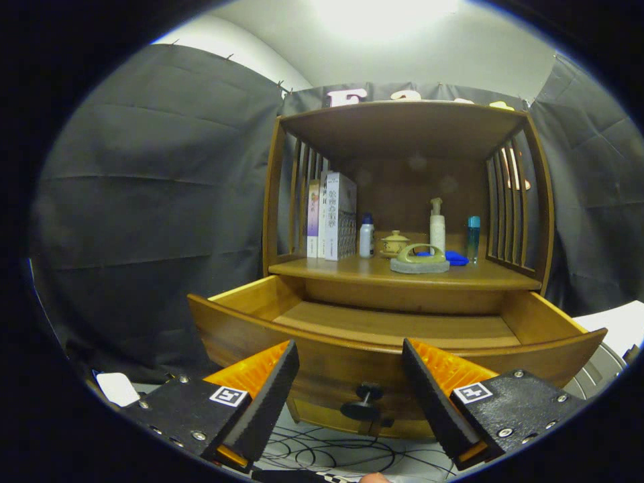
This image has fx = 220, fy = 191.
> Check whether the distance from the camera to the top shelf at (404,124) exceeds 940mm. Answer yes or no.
No.
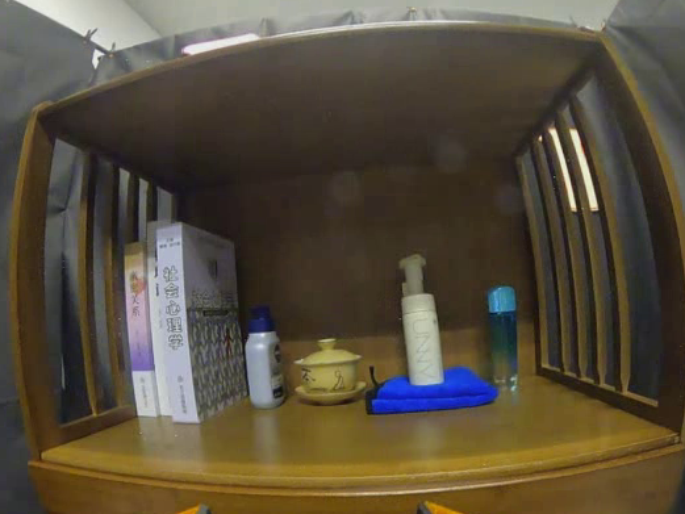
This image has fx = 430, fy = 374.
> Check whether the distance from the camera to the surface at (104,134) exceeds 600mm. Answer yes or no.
No.
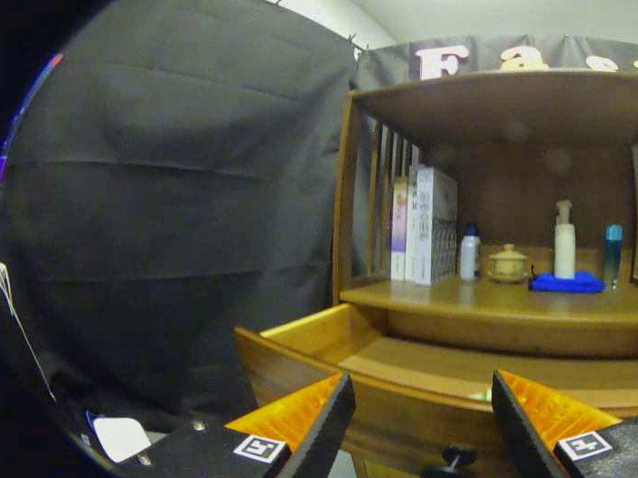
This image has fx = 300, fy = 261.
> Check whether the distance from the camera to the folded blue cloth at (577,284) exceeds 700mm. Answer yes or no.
No.
